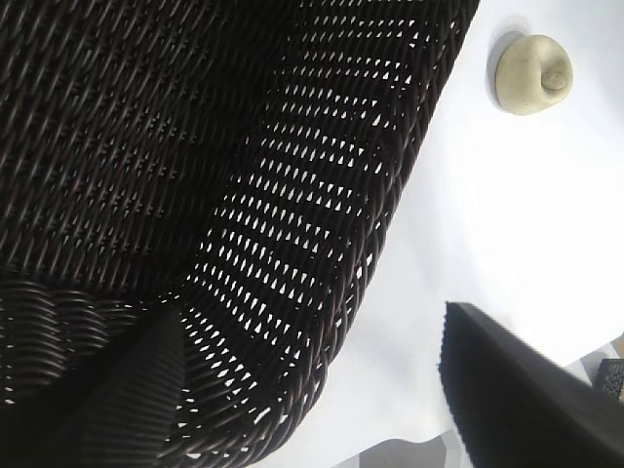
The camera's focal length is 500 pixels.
- At what distance from the camera does the surface at 180,228 appear in mm?
- I'd say 269 millimetres.
- Quick one: depth of the surface at 99,147 in mm?
- The surface at 99,147 sits about 238 millimetres away.
- What is the distance between the camera and the surface at 586,97 in mm?
- I'd estimate 477 millimetres.
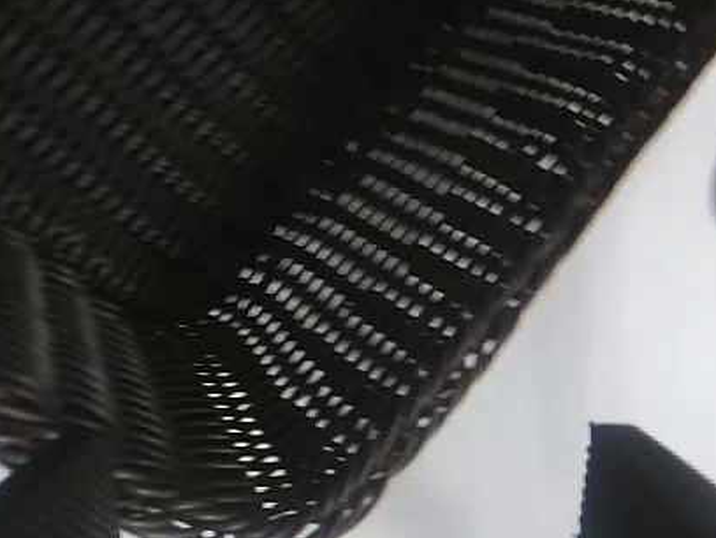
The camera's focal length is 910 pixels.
- At what distance from the camera does the surface at 697,465 appear in mm?
- I'd say 509 millimetres.
- Quick one: depth of the surface at 213,459 in mm?
- The surface at 213,459 sits about 258 millimetres away.
- What is the distance between the camera and the surface at 695,363 in mm?
- I'd estimate 483 millimetres.
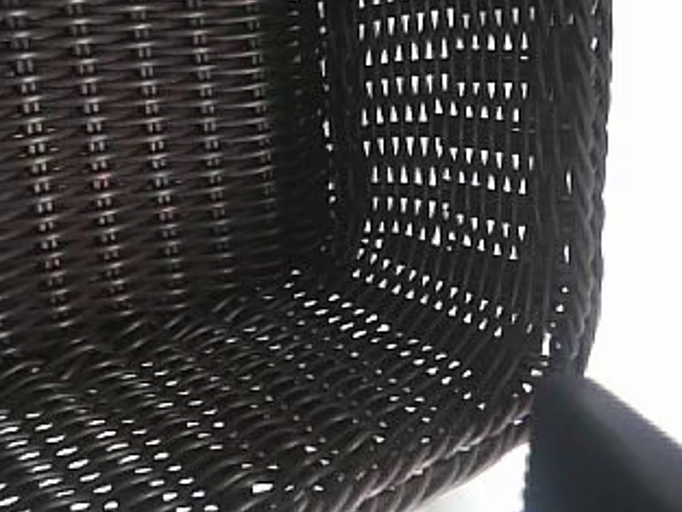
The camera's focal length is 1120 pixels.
- At what distance from the camera does the surface at 445,408 appear in mm?
- I'd say 317 millimetres.
- Quick one: depth of the surface at 223,153 in mm?
- The surface at 223,153 sits about 355 millimetres away.
- What is the distance between the camera and the surface at 476,439 in mm?
- I'd estimate 309 millimetres.
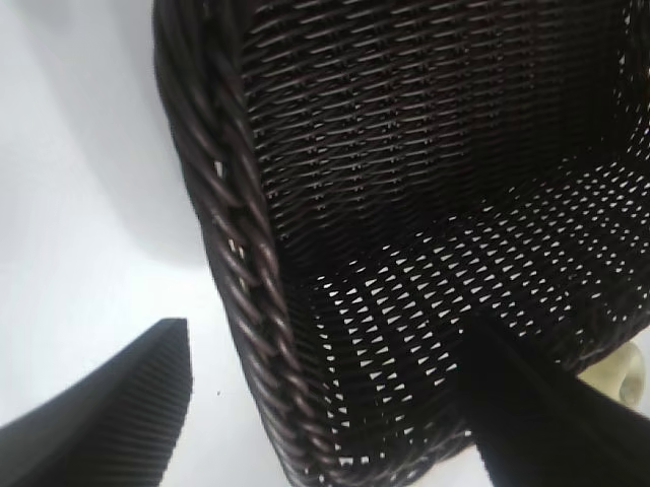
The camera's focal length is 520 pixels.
- At what distance from the camera does the surface at 2,164 appear in mm?
- I'd say 183 millimetres.
- Quick one: depth of the surface at 261,223 in mm?
- The surface at 261,223 sits about 131 millimetres away.
- What is the distance between the camera and the surface at 108,223 in mm?
- I'd estimate 205 millimetres.
